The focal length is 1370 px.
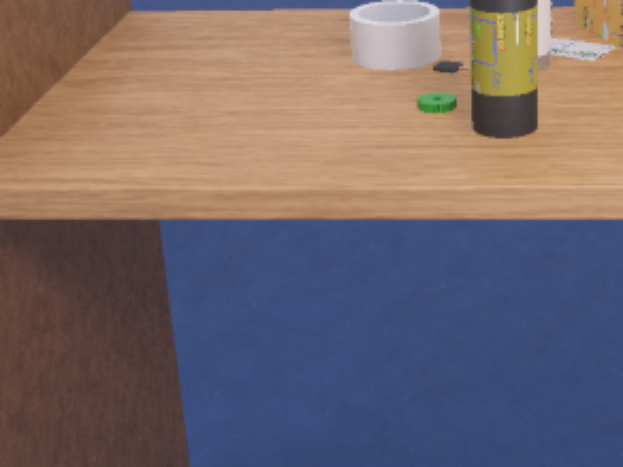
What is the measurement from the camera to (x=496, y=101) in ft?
3.954

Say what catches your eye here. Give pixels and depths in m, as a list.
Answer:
- bottle (502,18): 1.172 m

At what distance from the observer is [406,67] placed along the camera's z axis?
1.418 m

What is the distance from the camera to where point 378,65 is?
142.1 centimetres

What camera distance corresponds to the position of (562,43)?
146.4 centimetres
